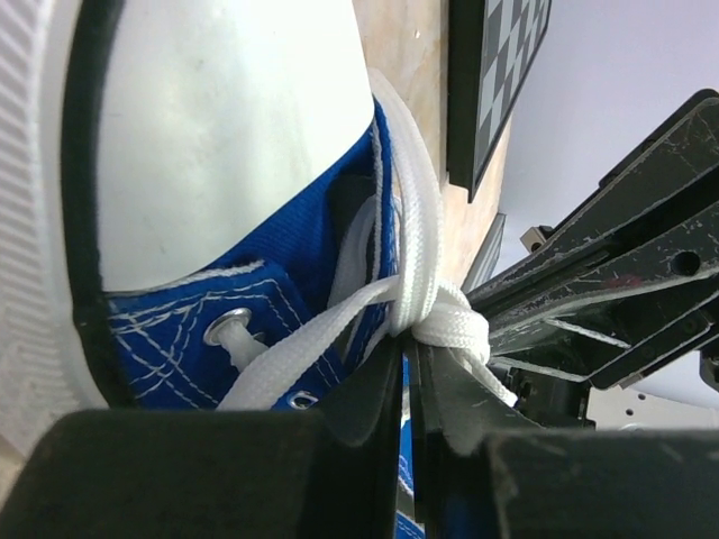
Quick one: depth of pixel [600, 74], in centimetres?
Approx. 56.2 cm.

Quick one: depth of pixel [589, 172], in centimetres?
Approx. 63.8 cm.

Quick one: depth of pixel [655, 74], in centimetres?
Approx. 53.6 cm.

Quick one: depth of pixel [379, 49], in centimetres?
Approx. 19.8 cm.

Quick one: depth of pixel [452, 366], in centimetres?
Approx. 10.3 cm.

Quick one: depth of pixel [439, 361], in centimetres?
Approx. 10.7 cm.

